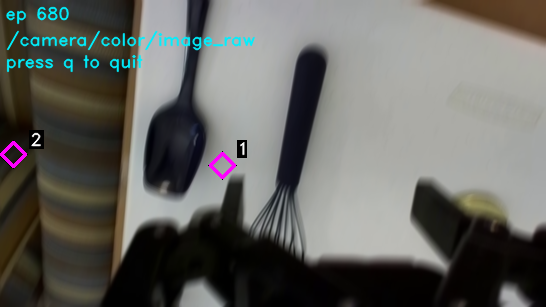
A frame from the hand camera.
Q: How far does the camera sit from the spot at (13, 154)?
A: 54.2 cm.
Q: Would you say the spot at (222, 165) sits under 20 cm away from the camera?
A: No.
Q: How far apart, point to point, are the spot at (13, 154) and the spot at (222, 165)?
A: 45.4 cm.
